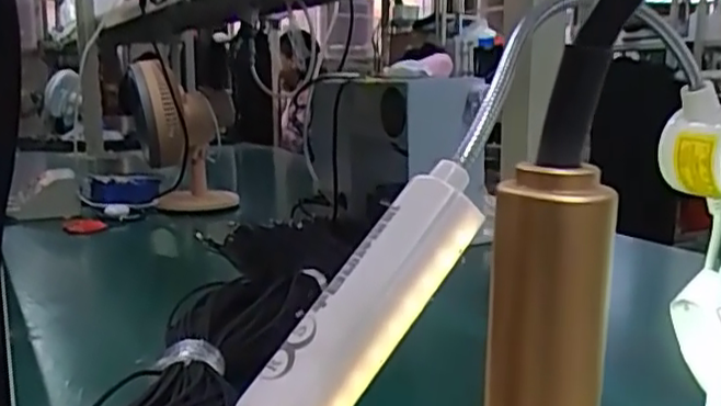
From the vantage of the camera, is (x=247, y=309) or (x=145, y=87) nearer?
(x=247, y=309)

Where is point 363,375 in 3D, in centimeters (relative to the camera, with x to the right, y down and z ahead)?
(0.1, 3.9, 16.5)

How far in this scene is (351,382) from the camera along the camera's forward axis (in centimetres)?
16.4

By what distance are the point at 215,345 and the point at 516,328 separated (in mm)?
579

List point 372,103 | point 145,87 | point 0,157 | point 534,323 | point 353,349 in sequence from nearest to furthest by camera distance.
point 534,323 → point 353,349 → point 0,157 → point 372,103 → point 145,87

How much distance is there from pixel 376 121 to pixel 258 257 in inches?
13.12

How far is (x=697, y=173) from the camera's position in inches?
11.29

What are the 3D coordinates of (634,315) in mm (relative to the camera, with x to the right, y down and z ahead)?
(121, 50, 322)

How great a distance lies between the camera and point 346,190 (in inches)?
58.98

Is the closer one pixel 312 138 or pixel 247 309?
pixel 247 309

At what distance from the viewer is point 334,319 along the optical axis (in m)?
0.170

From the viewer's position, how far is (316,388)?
0.529 feet

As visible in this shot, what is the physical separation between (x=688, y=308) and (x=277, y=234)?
3.613 ft

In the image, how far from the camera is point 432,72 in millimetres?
1404

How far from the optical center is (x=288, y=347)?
16.8 cm

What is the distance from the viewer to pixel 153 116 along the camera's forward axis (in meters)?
1.584

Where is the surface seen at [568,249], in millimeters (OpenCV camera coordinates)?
(31, 7, 108)

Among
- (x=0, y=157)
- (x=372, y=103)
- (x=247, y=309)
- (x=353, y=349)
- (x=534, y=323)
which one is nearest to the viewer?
(x=534, y=323)

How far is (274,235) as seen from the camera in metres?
1.364

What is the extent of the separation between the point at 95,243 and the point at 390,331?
5.205 ft

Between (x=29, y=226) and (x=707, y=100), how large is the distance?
157.2cm

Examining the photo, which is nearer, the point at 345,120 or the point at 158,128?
the point at 345,120
